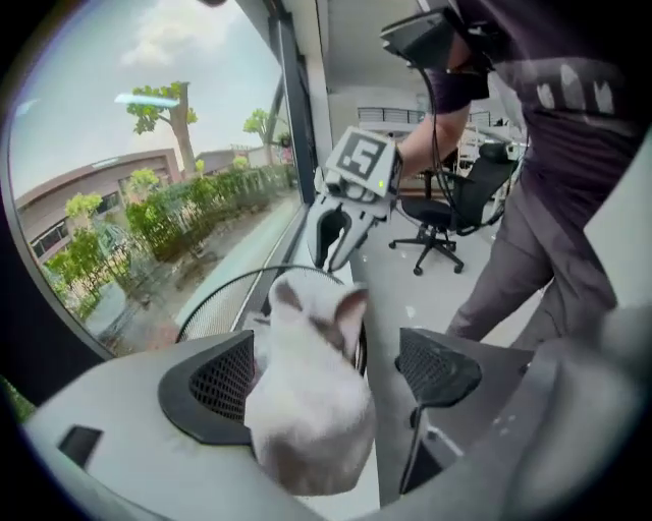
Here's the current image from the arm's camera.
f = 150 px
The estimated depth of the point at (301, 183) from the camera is 130.3 cm.
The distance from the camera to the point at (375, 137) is 14.2 cm.
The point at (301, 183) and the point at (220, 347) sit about 146.8 cm from each other.
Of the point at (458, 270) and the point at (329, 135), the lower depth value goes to the point at (458, 270).
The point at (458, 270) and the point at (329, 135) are 210.2 cm apart.
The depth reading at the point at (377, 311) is 85.9 cm.
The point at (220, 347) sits 4.7 cm from the camera.
